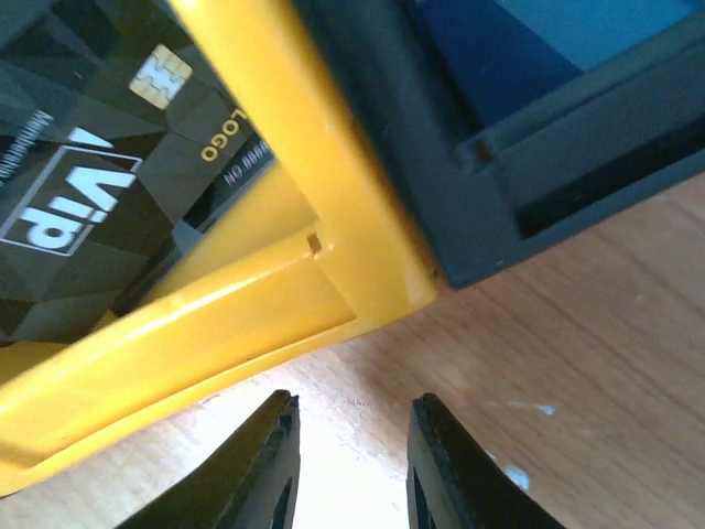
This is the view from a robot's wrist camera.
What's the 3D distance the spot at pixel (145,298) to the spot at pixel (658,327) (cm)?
About 13.7 centimetres.

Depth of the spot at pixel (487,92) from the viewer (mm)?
The spot at pixel (487,92) sits about 104 millimetres away.

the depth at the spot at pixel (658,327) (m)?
0.098 metres.

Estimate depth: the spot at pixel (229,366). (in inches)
3.5 inches.

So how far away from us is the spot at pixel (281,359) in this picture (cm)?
The spot at pixel (281,359) sits about 8.7 centimetres away.

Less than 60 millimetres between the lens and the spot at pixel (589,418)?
no

